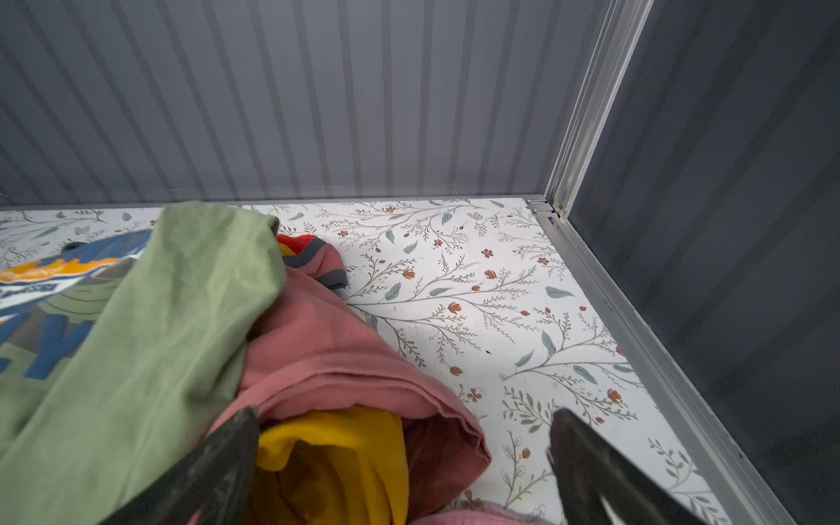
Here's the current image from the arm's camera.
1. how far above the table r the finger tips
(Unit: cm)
17.0
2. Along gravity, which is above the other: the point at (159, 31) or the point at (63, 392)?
point at (159, 31)
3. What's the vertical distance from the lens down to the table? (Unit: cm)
27.0
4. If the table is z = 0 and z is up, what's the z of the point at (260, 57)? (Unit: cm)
19.3
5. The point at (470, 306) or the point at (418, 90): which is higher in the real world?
point at (418, 90)
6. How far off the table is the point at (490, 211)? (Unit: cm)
0.0
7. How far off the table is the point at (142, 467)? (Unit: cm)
15.6
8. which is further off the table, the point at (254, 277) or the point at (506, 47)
point at (506, 47)
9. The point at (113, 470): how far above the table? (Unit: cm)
15.0
